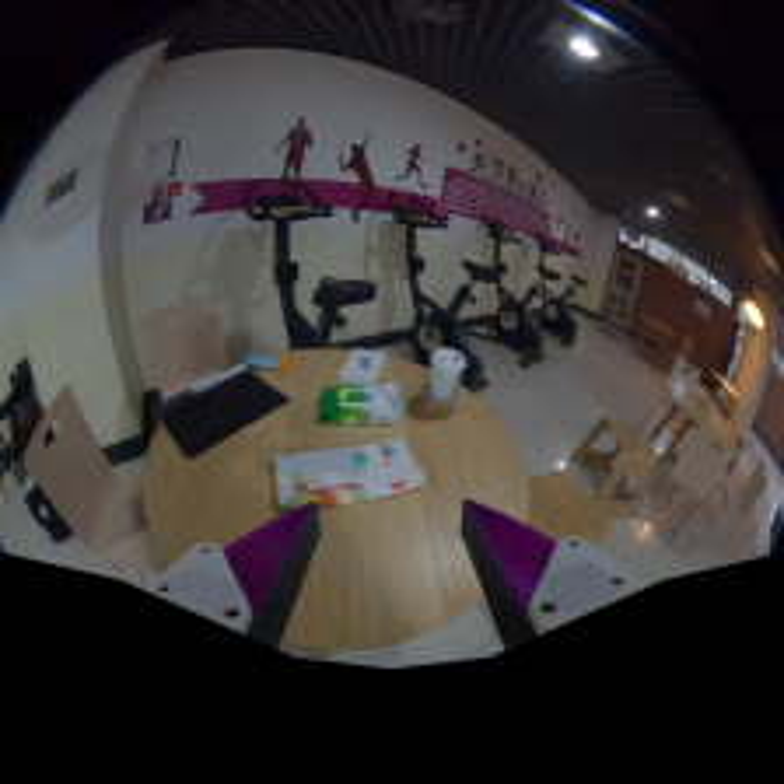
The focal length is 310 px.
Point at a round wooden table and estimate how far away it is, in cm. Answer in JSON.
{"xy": [404, 544], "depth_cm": 48.5}
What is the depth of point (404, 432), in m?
0.743
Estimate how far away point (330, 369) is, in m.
0.947
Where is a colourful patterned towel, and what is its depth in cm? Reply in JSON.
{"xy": [351, 467], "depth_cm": 60.4}
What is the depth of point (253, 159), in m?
1.403
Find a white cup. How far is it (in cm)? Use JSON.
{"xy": [446, 379], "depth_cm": 77.2}
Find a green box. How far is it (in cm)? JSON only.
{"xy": [358, 404], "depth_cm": 74.6}
